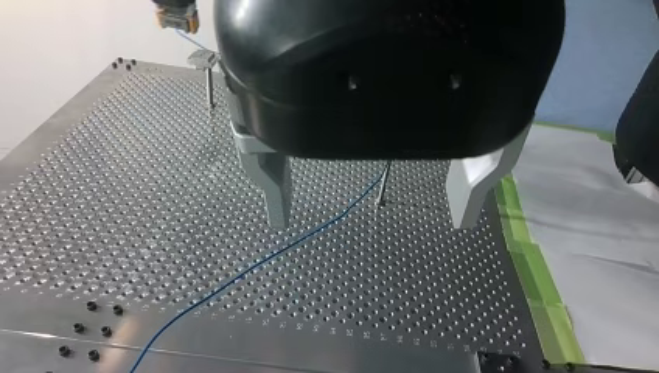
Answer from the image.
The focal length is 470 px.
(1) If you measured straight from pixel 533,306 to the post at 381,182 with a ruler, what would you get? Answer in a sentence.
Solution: They're about 28.1 centimeters apart.
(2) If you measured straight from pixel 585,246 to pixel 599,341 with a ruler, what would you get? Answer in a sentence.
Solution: They're about 19.9 centimeters apart.
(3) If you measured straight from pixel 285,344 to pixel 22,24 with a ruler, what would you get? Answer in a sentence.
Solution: They're about 149.6 centimeters apart.
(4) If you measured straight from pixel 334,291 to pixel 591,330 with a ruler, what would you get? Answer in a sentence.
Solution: They're about 33.9 centimeters apart.
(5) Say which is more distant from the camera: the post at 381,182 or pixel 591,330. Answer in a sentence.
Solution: The post at 381,182 is deeper.
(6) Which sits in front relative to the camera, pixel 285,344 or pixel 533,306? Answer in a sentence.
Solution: Pixel 285,344 is closer to the camera.
